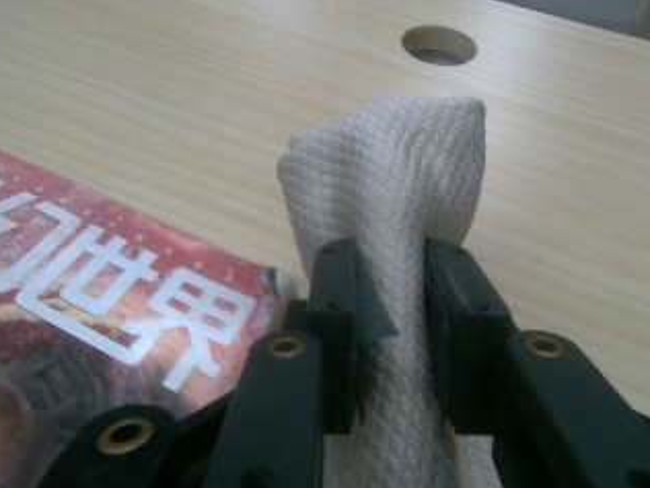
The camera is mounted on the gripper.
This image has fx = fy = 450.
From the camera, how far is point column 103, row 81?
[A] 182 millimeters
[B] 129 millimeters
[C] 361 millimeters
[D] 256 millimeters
[D]
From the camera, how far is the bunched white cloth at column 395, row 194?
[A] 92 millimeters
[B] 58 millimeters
[A]
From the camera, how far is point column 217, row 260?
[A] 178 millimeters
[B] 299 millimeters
[A]
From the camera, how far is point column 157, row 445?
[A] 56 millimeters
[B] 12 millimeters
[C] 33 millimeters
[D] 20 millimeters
[A]
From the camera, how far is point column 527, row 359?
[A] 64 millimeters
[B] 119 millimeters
[A]
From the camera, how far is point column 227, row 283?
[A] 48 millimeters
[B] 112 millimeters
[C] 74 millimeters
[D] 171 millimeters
[D]
